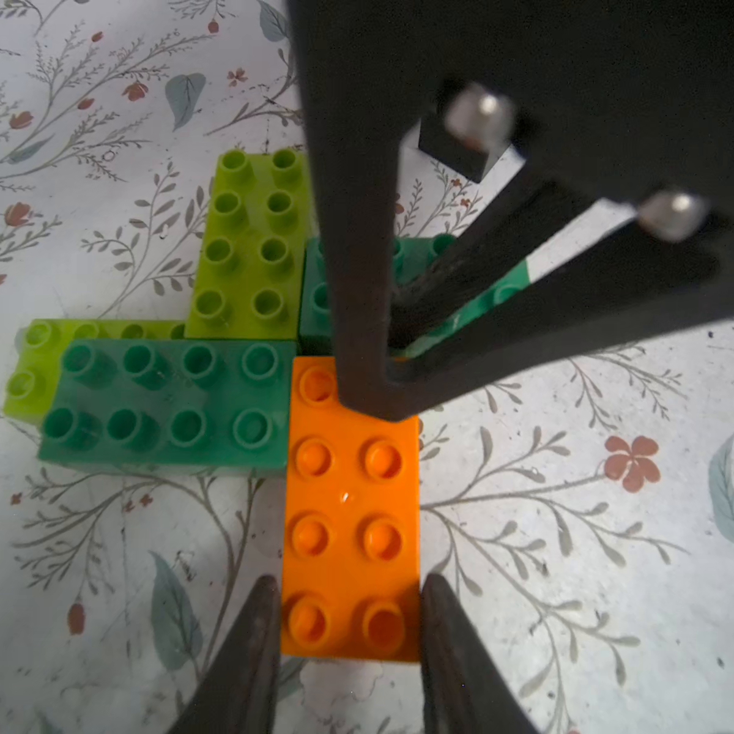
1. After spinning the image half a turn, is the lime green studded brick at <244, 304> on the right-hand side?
Yes
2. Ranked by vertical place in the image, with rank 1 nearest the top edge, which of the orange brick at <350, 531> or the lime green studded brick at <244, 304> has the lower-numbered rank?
The lime green studded brick
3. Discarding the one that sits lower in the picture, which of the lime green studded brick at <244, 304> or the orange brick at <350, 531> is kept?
The lime green studded brick
